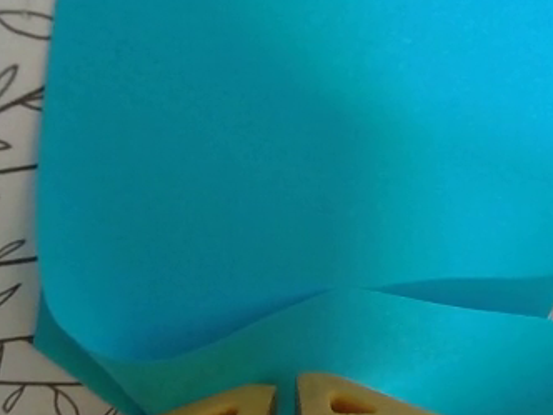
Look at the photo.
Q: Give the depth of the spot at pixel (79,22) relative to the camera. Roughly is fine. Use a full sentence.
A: The spot at pixel (79,22) appears at a camera distance of 5 cm.
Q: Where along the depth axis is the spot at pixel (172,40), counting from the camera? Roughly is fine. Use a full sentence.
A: From the viewpoint of this photo, the spot at pixel (172,40) is 6 cm away.
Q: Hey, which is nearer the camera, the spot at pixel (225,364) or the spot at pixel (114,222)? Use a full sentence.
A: Out of the spot at pixel (225,364) and the spot at pixel (114,222), closest to the camera is the spot at pixel (114,222).
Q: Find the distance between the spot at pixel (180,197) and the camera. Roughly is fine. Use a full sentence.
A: The camera is separated from the spot at pixel (180,197) by 7 cm.
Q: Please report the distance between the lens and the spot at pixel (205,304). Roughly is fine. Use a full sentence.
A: The spot at pixel (205,304) has a depth from the camera of 8 cm.
